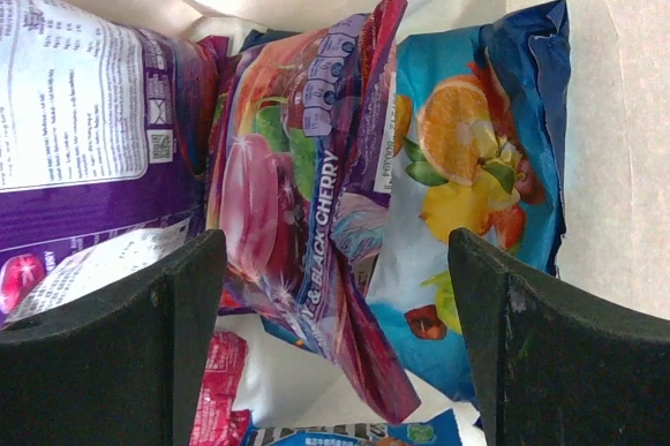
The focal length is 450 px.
In the camera image, which side of the smaller blue packet seen at (434,439) is the hand on: right or left? Answer: left
If someone dragged the smaller blue packet seen at (434,439) to the purple-and-white packet seen at (88,111), would that drag bring the object closer to the camera or farther from it? Answer: closer
To reach the purple-and-white packet seen at (88,111), which way would the smaller blue packet seen at (434,439) need to slide across the image, right or left? Answer: left
